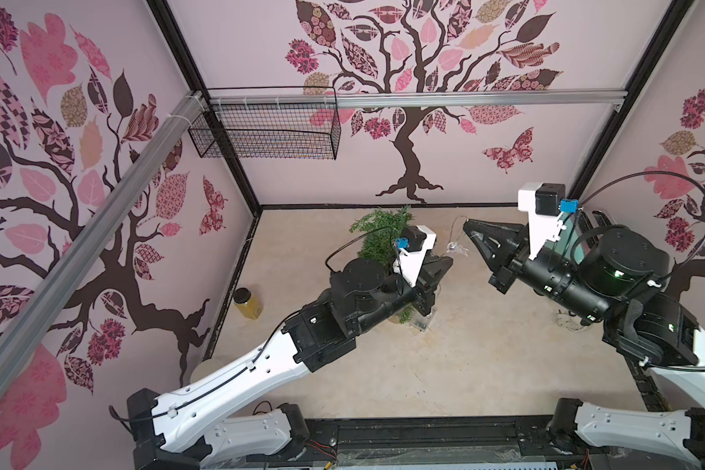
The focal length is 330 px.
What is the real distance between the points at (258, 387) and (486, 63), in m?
0.909
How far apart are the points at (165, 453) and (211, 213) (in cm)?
75.5
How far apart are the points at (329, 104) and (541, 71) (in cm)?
59.8
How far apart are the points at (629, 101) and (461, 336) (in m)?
0.821
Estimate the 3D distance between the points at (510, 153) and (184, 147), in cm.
98.3
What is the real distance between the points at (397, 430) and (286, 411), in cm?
26.9
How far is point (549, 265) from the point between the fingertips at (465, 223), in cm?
12.9
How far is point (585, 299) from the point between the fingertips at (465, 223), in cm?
18.3
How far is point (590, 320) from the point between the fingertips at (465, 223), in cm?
20.1
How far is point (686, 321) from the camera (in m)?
0.388
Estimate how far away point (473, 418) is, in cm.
80.6
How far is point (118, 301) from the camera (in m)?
0.669
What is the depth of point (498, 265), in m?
0.467
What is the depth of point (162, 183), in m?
0.792
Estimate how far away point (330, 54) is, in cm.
86.7
